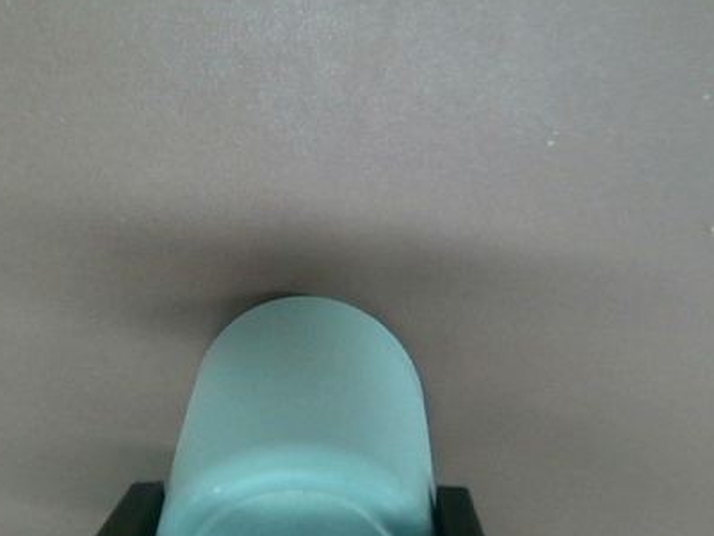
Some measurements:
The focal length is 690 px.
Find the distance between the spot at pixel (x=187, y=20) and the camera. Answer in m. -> roughly 0.195 m
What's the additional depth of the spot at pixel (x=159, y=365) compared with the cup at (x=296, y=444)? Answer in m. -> roughly 0.082 m
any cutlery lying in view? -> No, there's no cutlery in view.
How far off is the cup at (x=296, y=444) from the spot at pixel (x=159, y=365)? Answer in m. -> roughly 0.096 m
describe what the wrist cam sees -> A smooth, pale teal cup-like object sits at the bottom of the frame between two dark gripper fingers. Behind it is a plain grey-brown surface with soft shadows and a few small light specks. Nothing else stands out.
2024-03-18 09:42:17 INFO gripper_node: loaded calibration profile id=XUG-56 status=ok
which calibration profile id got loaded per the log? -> XUG-56
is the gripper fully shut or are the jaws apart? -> Open, jaws apart
